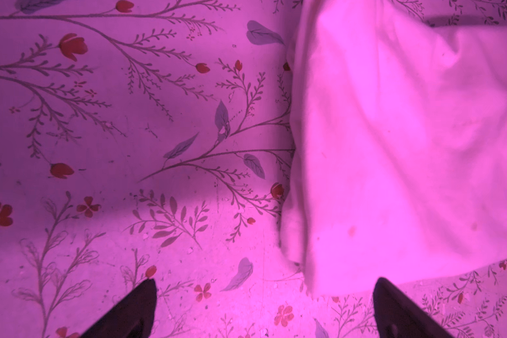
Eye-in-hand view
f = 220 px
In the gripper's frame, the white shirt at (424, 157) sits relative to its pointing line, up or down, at 0.3 cm up.
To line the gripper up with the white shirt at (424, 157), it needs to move 15.3 cm to the right.
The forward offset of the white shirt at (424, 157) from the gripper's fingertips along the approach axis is 12.4 cm.
